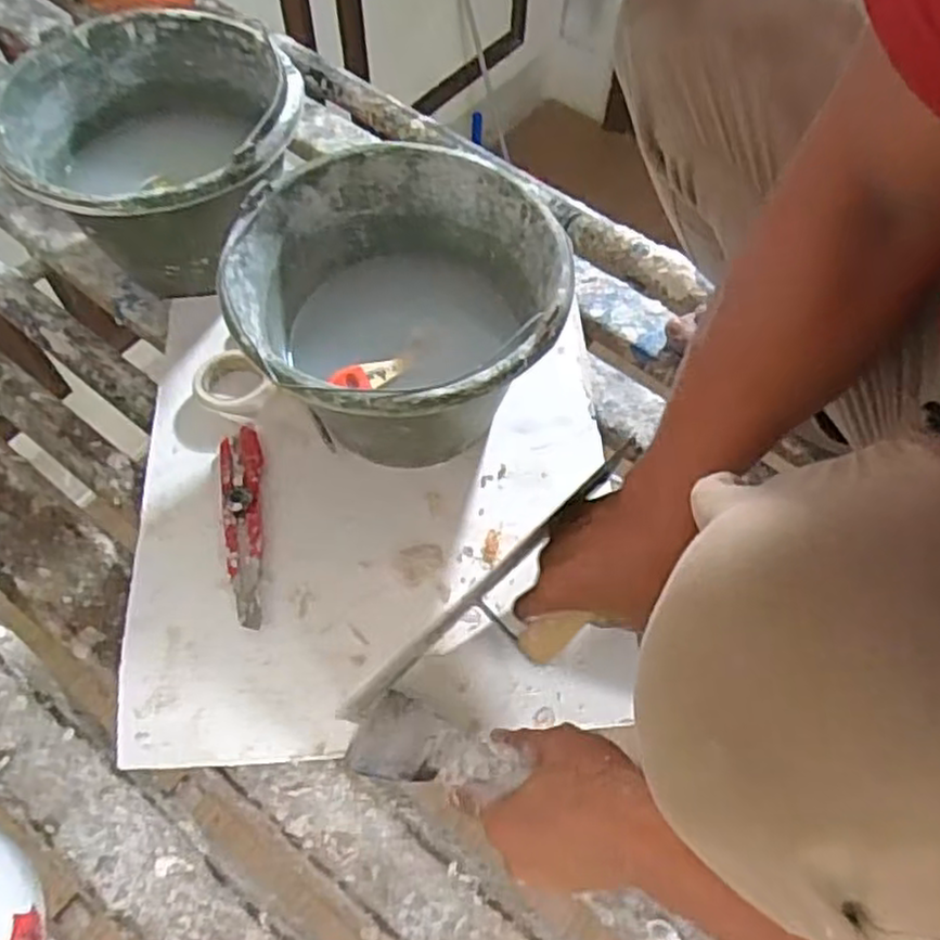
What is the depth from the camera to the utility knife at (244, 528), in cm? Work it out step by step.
Edge pixels: (241, 425), (241, 624)
Physical size across the line of sight: about 16.1 cm
Size in pixels = 624 - 425 = 199 px
Focal length: about 790 px
Depth = focal length * physical size / size in pixels = 790 * 16.1 / 199 = 63.9 cm
